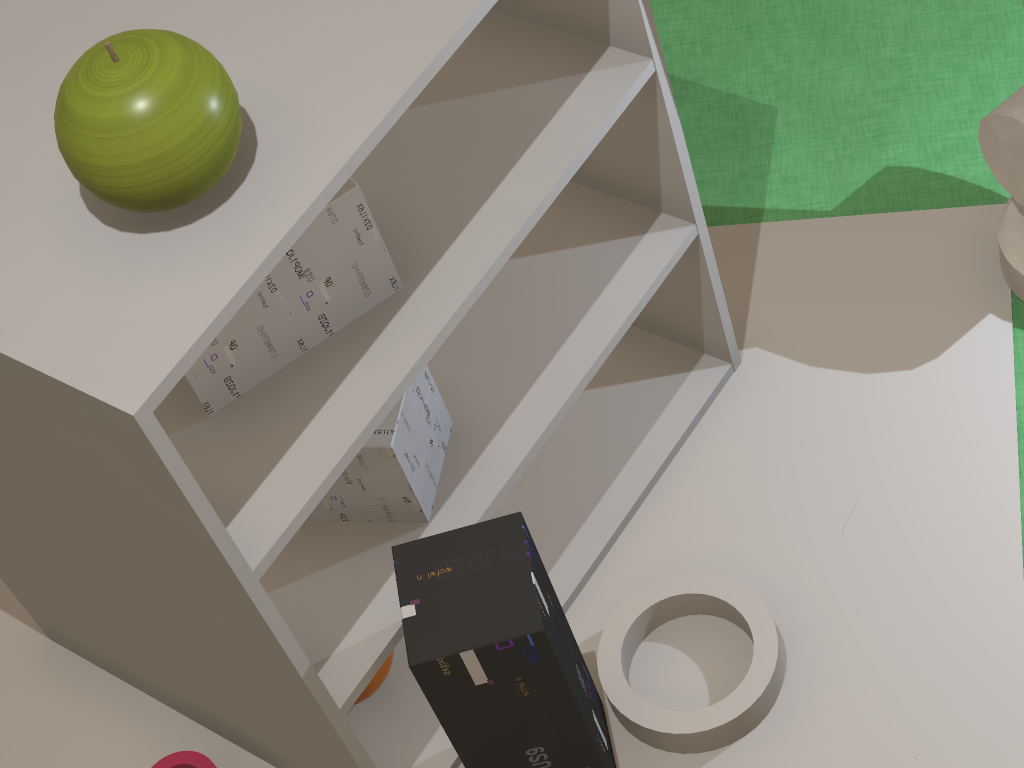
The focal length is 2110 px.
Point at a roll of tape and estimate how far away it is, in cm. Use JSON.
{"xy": [711, 719], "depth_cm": 116.0}
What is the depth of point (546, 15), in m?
1.144
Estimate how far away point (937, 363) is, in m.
1.297
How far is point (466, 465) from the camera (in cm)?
115.5
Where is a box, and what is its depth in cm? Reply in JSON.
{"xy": [498, 650], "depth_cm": 101.5}
